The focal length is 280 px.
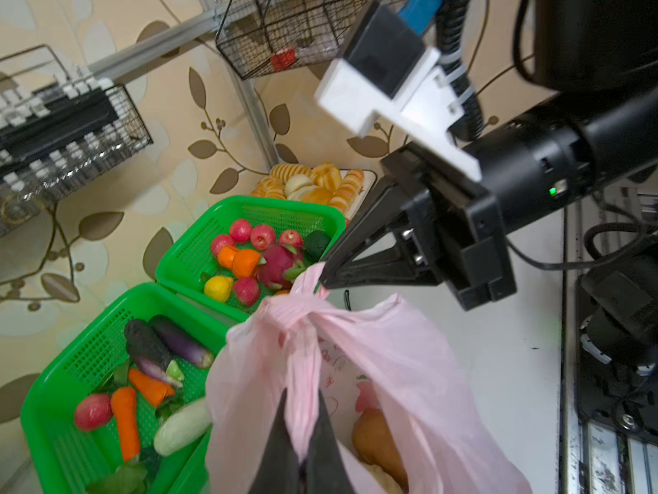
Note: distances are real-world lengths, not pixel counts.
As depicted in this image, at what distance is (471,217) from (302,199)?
1.776ft

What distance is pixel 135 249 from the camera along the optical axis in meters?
0.57

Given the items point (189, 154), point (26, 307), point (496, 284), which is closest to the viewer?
point (496, 284)

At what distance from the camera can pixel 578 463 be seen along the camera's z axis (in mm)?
317

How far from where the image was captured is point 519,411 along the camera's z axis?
35.4cm

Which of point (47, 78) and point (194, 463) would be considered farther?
point (47, 78)

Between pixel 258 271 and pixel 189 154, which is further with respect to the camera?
pixel 189 154

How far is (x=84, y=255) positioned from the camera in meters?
0.49

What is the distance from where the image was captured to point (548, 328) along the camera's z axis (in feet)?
1.35

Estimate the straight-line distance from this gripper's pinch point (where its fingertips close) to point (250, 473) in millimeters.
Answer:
48

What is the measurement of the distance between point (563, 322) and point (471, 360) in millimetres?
137

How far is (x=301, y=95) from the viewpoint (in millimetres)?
700

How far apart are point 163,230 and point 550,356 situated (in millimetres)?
738

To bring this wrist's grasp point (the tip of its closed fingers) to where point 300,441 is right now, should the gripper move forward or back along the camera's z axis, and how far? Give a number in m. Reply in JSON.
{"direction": "back", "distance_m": 0.025}

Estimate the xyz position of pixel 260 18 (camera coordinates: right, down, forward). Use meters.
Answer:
(-0.149, -0.451, 0.569)

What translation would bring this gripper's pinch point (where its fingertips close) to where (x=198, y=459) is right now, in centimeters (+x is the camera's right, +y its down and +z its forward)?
(-13.9, 17.6, 20.6)

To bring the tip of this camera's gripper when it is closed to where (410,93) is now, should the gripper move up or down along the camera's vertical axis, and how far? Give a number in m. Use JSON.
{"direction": "up", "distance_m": 0.118}

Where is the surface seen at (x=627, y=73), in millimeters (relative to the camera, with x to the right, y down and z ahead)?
(123, -67, 127)

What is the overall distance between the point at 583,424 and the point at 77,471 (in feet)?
2.09

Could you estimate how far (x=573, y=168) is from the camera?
0.497 ft

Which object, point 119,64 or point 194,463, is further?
point 119,64

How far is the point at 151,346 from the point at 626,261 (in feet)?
2.12

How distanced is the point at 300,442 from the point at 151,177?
66.6cm

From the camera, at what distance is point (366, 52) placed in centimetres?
12.4

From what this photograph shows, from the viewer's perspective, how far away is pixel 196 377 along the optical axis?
46.5 centimetres

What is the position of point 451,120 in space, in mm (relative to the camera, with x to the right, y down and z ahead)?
(65, -64, 155)

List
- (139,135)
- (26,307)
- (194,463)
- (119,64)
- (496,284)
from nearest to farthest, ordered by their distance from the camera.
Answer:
(496,284) < (194,463) < (139,135) < (26,307) < (119,64)
